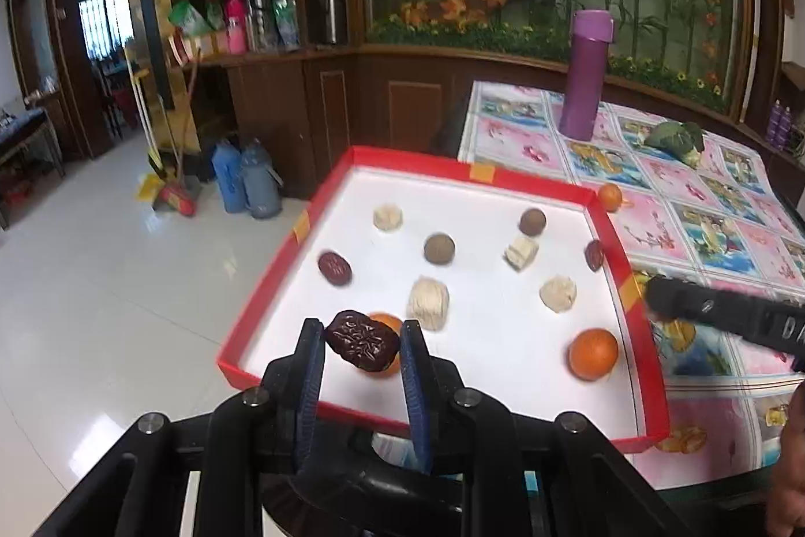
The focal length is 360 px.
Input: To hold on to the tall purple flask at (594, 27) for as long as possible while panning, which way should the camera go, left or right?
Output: Right.
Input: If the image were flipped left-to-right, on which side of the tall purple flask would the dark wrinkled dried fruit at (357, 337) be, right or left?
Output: Right.
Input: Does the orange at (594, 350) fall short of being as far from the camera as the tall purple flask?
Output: Yes.
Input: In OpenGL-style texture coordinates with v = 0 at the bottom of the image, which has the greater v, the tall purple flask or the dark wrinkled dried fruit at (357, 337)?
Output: The tall purple flask.
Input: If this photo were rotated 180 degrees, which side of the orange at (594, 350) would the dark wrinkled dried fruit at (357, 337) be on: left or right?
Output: Right.
